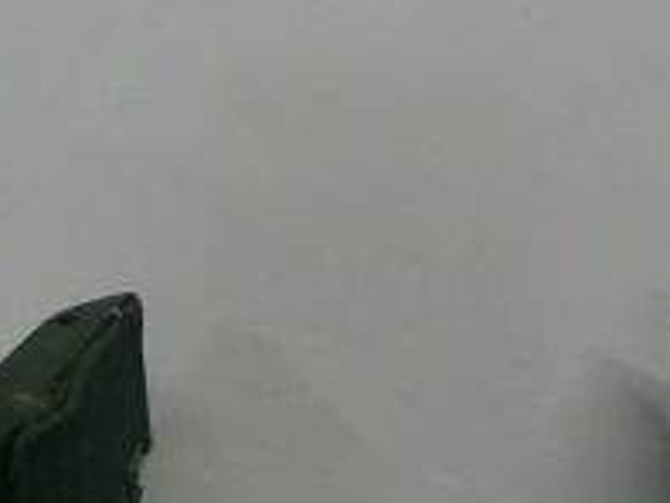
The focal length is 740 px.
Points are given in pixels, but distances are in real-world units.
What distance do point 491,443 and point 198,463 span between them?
0.151 ft

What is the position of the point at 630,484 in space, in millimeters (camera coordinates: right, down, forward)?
(45, 35, 109)

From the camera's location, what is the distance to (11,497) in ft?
0.203

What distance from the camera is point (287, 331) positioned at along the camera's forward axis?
0.126m

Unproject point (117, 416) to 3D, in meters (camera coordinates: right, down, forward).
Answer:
(-0.026, 0.020, 0.089)

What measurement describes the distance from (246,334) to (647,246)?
7.5cm

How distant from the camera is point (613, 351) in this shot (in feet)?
0.410

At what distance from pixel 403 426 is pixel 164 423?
38mm

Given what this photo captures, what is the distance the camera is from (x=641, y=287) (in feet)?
0.432

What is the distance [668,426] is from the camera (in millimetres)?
113

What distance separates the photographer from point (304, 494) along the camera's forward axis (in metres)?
0.112

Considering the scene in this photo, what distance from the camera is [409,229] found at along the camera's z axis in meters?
0.137

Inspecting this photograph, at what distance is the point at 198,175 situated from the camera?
0.143m

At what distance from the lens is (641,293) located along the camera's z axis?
5.15 inches

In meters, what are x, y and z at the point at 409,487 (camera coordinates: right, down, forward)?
(0.012, 0.037, 0.113)
